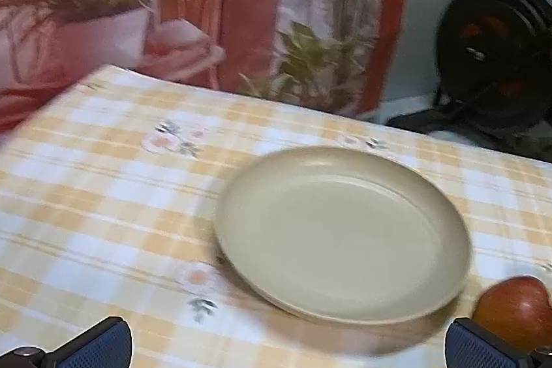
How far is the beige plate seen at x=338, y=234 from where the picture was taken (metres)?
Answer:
around 0.384 m
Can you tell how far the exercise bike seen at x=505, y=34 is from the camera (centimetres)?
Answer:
around 127.4 cm
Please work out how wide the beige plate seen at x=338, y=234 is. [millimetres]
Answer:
around 196 mm
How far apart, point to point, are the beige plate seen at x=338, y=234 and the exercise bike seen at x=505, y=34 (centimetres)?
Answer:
around 120.1 cm
